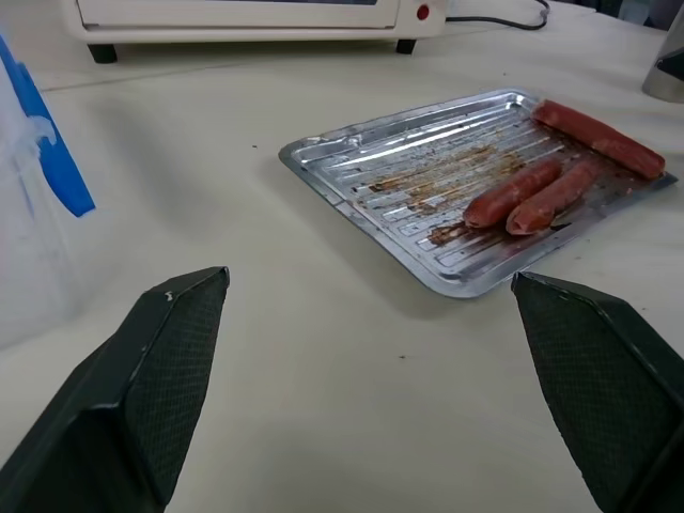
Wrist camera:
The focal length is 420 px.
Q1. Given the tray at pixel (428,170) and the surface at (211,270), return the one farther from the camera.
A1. That's the tray at pixel (428,170).

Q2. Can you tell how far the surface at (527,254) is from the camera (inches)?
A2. The depth is 7.6 in.

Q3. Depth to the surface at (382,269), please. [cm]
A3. Depth: 18.4 cm.

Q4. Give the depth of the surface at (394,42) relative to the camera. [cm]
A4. The depth is 44.0 cm.

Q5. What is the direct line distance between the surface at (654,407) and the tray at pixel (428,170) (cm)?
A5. Approximately 19.9 cm.

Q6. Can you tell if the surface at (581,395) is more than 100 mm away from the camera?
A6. No.

